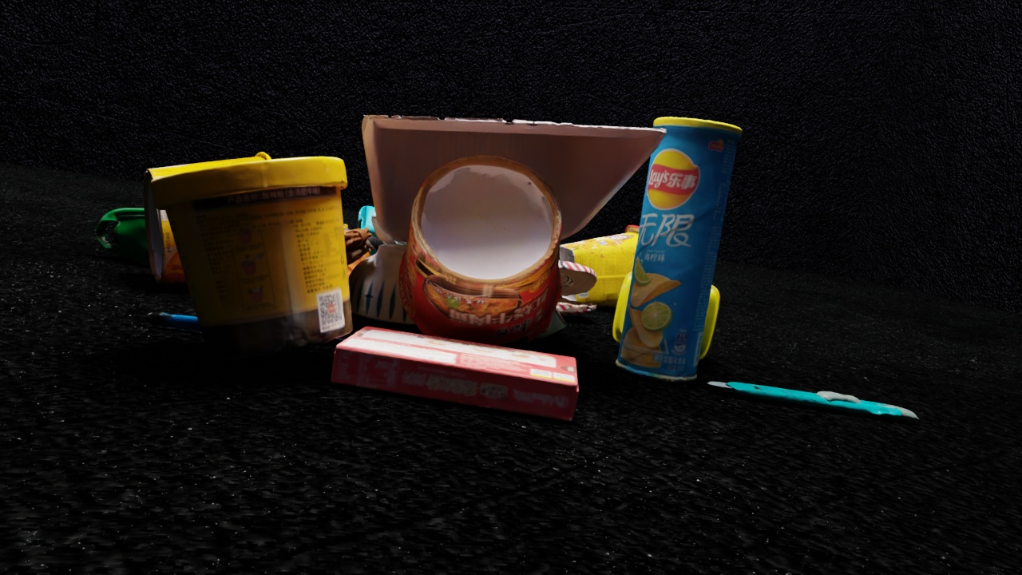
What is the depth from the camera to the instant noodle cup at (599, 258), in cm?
99.2
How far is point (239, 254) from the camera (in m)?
0.418
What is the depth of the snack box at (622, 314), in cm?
70.0
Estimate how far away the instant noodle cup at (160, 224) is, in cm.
71.1
